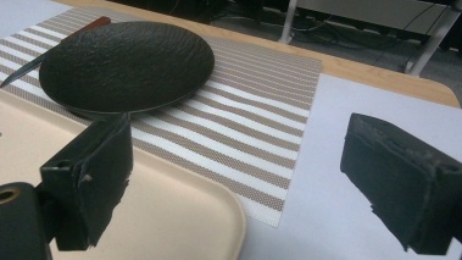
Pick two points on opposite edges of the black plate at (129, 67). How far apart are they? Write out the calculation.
Real size ≈ 20.4 cm
Edge pixels: (39, 75), (214, 59)
Apparent size = √((214 - 39)² + (75 - 59)²) = 176 px
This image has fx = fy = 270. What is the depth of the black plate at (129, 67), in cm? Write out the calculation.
Distance from the camera = focal length · real size / apparent size = 270 · 20.4 / 176 = 31.3 cm
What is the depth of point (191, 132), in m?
0.273
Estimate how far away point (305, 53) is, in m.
0.444
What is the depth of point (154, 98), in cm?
29.1
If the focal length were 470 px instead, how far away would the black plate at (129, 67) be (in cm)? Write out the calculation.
Distance from the camera = focal length · real size / apparent size = 470 · 20.4 / 176 = 54.5 cm
